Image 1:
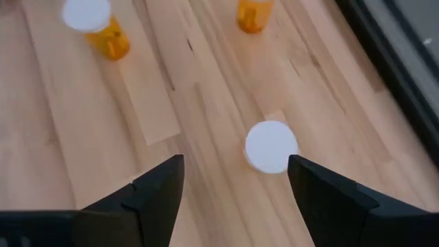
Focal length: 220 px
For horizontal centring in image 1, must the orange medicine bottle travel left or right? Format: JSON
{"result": "right"}
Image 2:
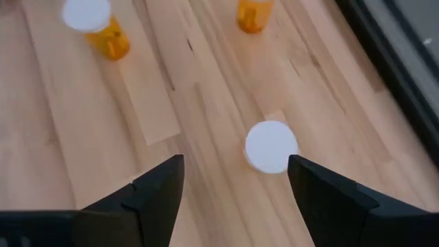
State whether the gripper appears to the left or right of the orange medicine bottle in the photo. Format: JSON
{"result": "right"}
